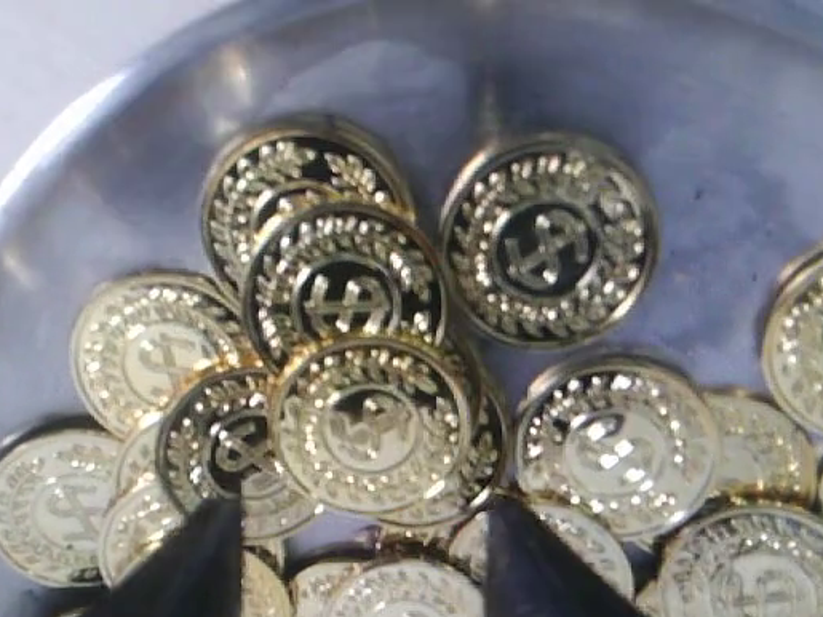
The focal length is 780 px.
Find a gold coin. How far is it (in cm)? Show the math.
Pixel: (550, 227)
Endpoints: (449, 266), (654, 213)
Apparent size = √((654 − 449)² + (266 − 213)²) = 212 px
Real size ≈ 3.2 cm
Depth = focal length × real size ÷ apparent size = 780 × 3.2 ÷ 212 = 11.8 cm
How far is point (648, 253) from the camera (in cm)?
12.4
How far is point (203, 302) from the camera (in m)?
0.133
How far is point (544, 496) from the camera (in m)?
0.142
